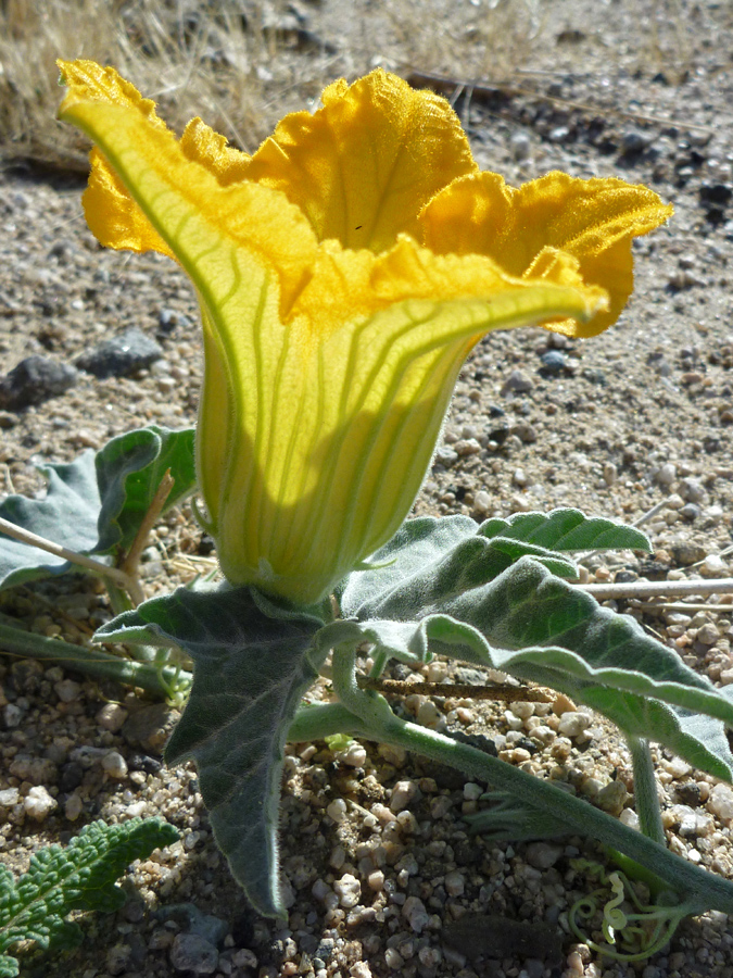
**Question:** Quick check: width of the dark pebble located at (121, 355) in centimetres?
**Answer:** about 1 cm

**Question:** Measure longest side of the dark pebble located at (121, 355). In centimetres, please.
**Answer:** about 2 cm

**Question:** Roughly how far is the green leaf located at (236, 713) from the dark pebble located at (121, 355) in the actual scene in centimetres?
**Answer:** about 18 cm

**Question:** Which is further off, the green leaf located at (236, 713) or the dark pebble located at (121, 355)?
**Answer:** the dark pebble

